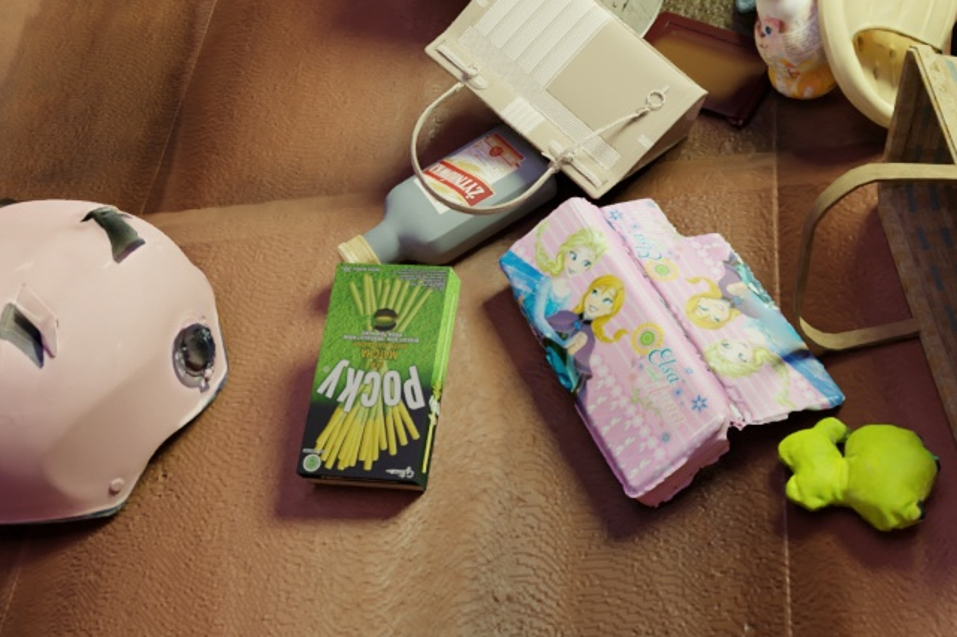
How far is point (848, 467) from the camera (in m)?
0.810
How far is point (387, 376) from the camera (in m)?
0.897
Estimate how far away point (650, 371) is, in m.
0.878
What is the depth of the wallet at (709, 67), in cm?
108.2
